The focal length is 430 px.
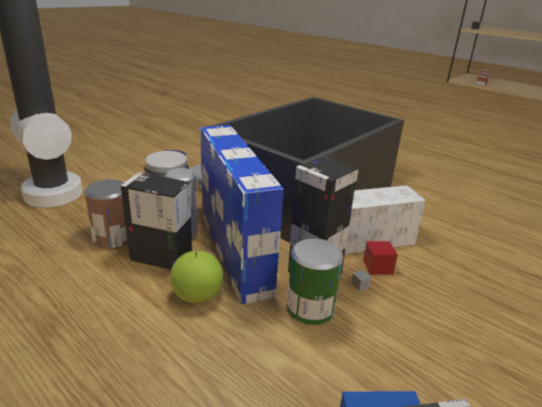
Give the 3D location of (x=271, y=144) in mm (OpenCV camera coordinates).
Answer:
(2, -146, 1062)

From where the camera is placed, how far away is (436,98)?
188.0 cm

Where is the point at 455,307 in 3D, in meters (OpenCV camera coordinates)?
(0.294, 0.166, 0.698)

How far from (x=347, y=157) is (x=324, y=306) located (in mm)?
338

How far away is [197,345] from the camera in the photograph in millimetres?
602

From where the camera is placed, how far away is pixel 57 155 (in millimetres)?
875

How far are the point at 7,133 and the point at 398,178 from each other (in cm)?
113.0

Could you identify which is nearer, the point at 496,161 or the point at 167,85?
the point at 496,161

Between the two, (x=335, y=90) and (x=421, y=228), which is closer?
(x=421, y=228)

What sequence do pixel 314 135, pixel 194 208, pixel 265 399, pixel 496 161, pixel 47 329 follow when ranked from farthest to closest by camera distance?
pixel 496 161, pixel 314 135, pixel 194 208, pixel 47 329, pixel 265 399

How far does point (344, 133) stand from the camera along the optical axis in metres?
1.108

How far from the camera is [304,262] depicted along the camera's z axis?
60.0cm

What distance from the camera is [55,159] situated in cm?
89.1

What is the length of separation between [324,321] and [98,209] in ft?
1.388

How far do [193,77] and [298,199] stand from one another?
59.50 inches

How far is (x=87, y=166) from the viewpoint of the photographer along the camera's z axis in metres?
1.099

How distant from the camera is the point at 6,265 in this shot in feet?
2.401
